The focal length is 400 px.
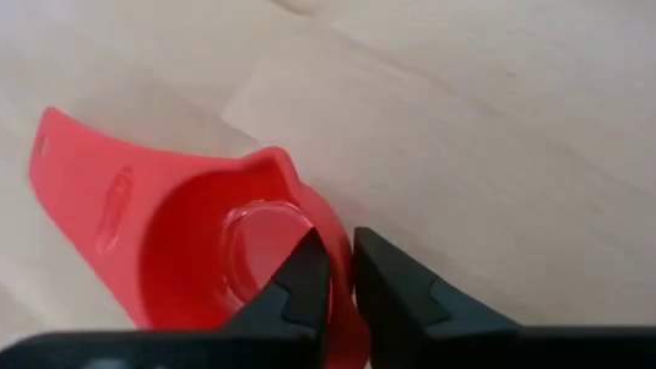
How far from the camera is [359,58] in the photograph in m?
0.15

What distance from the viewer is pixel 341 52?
152mm

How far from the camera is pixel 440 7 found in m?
0.15

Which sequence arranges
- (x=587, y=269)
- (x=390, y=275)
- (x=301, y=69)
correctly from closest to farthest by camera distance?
(x=390, y=275), (x=587, y=269), (x=301, y=69)

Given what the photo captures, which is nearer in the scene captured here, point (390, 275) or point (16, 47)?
point (390, 275)

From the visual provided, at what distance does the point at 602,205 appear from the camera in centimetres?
13.5

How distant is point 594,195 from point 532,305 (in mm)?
42

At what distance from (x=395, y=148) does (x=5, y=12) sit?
18.3cm

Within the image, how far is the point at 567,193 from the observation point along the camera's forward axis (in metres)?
0.14

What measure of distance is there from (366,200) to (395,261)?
0.06 meters

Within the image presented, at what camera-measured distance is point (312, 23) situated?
6.11 inches

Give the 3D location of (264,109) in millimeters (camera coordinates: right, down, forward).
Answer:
(-24, -29, 151)

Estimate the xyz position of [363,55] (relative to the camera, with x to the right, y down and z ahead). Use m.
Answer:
(0.013, -0.049, 0.151)

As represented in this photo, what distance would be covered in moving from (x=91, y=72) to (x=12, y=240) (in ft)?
0.24

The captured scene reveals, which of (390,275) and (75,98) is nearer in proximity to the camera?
(390,275)

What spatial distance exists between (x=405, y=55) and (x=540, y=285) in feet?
0.30

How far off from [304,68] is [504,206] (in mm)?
87

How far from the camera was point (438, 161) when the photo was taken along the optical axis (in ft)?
0.47

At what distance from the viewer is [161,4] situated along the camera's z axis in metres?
0.16

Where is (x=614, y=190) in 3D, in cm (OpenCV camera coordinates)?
(9.5, 0.2, 13.5)

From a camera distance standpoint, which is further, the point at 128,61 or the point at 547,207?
the point at 128,61

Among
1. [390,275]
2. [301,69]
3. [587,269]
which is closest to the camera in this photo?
[390,275]

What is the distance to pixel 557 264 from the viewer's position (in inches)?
5.23
